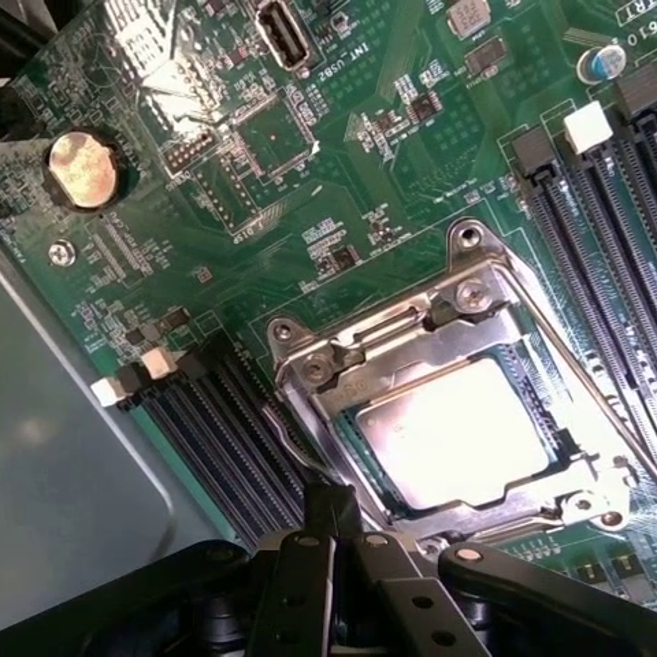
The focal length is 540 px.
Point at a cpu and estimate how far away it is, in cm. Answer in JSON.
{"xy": [460, 435], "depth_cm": 14.8}
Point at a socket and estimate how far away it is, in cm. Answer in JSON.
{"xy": [453, 397], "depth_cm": 14.3}
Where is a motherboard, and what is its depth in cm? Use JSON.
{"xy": [195, 205], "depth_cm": 14.6}
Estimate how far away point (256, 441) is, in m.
0.170
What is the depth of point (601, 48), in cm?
11.3
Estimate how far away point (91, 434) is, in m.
0.166
